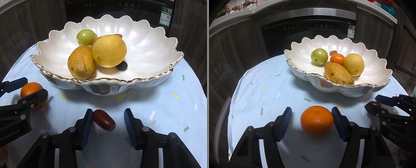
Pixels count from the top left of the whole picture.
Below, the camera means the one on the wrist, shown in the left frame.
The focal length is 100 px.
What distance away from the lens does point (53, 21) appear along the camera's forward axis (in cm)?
44.9

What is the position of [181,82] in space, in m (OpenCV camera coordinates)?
(0.153, -0.004, 0.144)

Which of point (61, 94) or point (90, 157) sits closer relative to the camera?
point (90, 157)

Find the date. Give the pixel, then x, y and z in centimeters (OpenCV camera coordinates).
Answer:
(104, 119), at (0.1, 4.2, 10.8)

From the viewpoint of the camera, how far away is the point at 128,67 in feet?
0.566

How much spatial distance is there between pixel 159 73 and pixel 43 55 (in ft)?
0.626

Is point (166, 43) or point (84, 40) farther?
point (84, 40)

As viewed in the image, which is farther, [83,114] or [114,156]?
[83,114]

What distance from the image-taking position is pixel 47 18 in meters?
0.398

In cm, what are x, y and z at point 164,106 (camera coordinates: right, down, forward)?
(9.2, 3.4, 12.0)

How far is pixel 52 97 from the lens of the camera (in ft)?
0.482

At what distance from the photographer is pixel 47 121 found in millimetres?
120

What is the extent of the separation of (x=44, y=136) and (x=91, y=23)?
11.59 inches

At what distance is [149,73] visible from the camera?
5.46 inches

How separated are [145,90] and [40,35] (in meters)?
0.600

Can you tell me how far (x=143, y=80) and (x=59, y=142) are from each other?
0.094 meters

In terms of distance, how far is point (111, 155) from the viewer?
89 mm

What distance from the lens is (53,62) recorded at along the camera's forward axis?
16.3 cm
